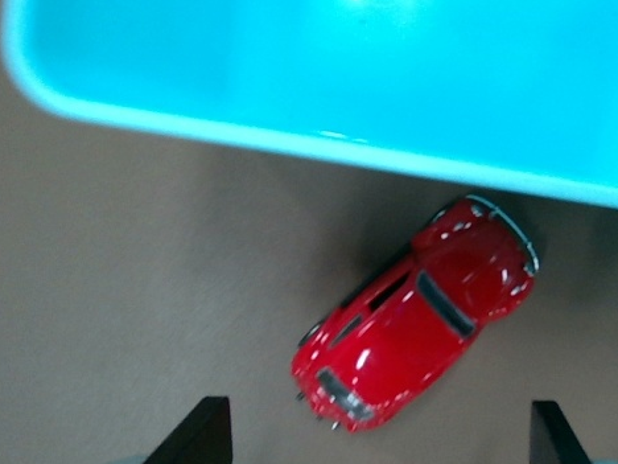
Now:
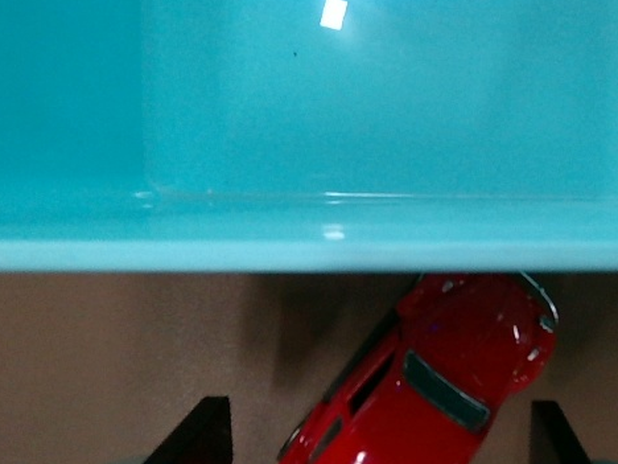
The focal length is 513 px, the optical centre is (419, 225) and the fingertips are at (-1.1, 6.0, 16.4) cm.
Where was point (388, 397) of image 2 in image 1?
[400, 303]
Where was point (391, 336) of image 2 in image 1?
[407, 260]
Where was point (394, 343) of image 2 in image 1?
[410, 264]
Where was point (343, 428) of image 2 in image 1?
[362, 323]
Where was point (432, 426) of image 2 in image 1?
[432, 330]
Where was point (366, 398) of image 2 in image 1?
[383, 302]
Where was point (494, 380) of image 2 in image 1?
[482, 305]
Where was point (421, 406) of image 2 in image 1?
[427, 311]
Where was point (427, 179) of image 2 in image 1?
[459, 132]
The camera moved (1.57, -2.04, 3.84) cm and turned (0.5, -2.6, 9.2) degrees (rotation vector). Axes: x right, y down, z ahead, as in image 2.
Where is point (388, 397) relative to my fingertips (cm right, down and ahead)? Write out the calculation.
Same point in image 1: (400, 303)
Lens distortion: small
Without the rotation = (400, 303) rotated by (-0.5, 2.6, -9.2) degrees = (436, 308)
Parallax in y = 308 - 397 = -89 px
Pixels from centre = 308 - 225 = 83 px
Depth = (focal length · move down - pixels from centre · move ahead) / parallax = (513 · (-2.04) - 83 · 3.84) / (-89) = (-1046.52 - 318.72) / (-89) = -1365.24 / (-89) = 15.3 cm
Right of the camera = (x - centre x) · depth / focal length = (388 - 419) · 15.3 / 513 = -0.9 cm
Down from the camera = (y - centre y) · depth / focal length = (397 - 225) · 15.3 / 513 = 5.1 cm
From the fingertips = (right, down, depth) - fingertips = (-0.9, 5.1, 15.3) - (-1.1, 6.0, 16.4) = (0.2, -0.9, -1.1) cm
Between the fingers? yes
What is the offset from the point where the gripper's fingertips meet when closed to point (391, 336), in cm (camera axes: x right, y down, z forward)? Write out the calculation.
Same point in image 1: (407, 260)
Lens distortion: small
Without the rotation = (407, 260) rotated by (-0.5, 2.6, -9.2) degrees = (436, 264)
Parallax in y = 264 - 336 = -72 px
Pixels from centre = 264 - 225 = 39 px
Depth = (focal length · move down - pixels from centre · move ahead) / parallax = (513 · (-2.04) - 39 · 3.84) / (-72) = (-1046.52 - 149.76) / (-72) = -1196.28 / (-72) = 16.6 cm
Right of the camera = (x - centre x) · depth / focal length = (391 - 419) · 16.6 / 513 = -0.9 cm
Down from the camera = (y - centre y) · depth / focal length = (336 - 225) · 16.6 / 513 = 3.6 cm
From the fingertips = (right, down, depth) - fingertips = (-0.9, 3.6, 16.6) - (-1.1, 6.0, 16.4) = (0.2, -2.4, 0.2) cm
Between the fingers? no
